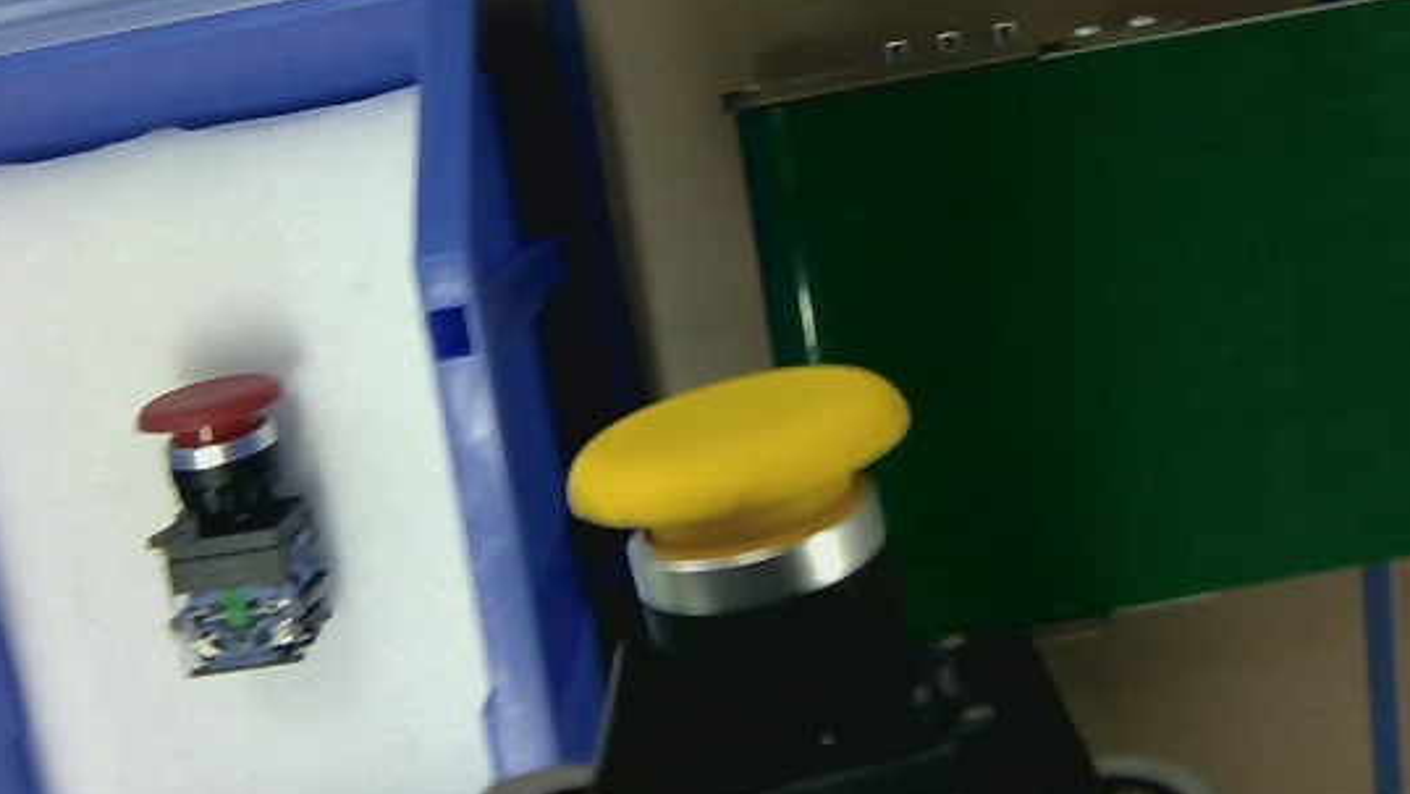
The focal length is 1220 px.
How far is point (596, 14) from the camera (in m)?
0.38
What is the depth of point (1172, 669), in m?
0.41
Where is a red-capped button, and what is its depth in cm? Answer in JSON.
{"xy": [210, 412], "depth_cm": 32.7}
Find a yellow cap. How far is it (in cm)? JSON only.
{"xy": [735, 465], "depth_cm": 14.2}
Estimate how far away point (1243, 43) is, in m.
0.32
